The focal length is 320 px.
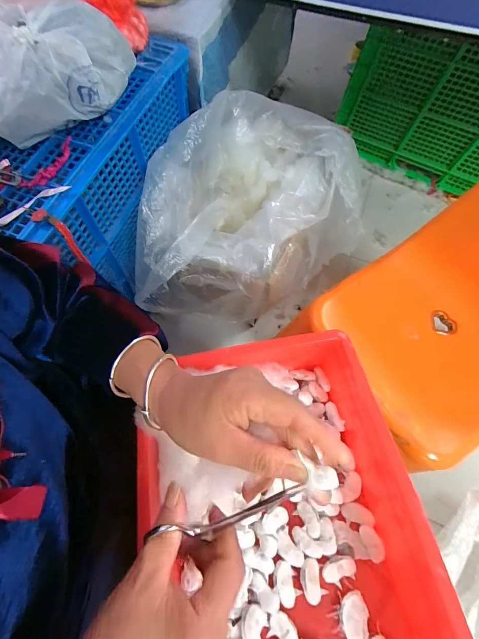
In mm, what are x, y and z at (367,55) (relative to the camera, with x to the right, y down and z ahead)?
(380, -796, 905)

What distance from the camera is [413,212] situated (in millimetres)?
1100

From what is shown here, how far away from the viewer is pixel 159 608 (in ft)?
0.744

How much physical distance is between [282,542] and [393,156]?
1.172m

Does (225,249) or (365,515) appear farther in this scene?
(225,249)

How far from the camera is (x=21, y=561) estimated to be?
255 mm

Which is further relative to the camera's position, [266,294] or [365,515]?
[266,294]

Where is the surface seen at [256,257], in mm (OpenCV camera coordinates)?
(30, -132, 639)

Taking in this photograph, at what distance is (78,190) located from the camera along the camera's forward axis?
43.3 cm

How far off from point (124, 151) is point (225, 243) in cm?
26.4

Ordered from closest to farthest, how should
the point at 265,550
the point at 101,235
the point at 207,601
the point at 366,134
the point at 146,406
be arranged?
the point at 207,601 → the point at 146,406 → the point at 265,550 → the point at 101,235 → the point at 366,134

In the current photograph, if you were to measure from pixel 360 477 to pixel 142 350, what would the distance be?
0.930 feet

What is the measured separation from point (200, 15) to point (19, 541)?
0.890m

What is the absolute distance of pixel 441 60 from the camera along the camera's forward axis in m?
0.815

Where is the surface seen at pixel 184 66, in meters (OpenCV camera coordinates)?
(-0.111, -0.513, 0.576)

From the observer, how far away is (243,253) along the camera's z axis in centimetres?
64.9

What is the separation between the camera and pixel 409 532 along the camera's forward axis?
1.242 feet

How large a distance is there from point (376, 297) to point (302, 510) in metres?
0.408

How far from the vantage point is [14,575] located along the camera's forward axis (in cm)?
24.7

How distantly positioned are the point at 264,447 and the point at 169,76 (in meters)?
0.649

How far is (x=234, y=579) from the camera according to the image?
246mm

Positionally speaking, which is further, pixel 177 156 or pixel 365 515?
pixel 177 156

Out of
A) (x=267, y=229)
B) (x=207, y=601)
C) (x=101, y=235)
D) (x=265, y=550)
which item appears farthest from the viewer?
(x=267, y=229)
